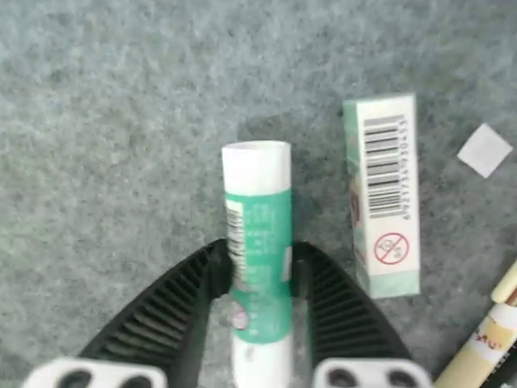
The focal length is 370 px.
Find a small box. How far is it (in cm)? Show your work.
Location: (384, 194)
Edge pixels: (378, 97), (392, 296)
Apparent span = √((392 − 378)² + (296 − 97)²) = 199 px
Physical span ≈ 5.9 cm
Distance from the camera = focal length × physical span / apparent span = 370 × 5.9 / 199 = 11.0 cm
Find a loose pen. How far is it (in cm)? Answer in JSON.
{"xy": [485, 339], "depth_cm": 12.4}
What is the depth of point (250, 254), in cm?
10.7
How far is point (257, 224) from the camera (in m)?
0.104
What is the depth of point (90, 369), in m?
0.073
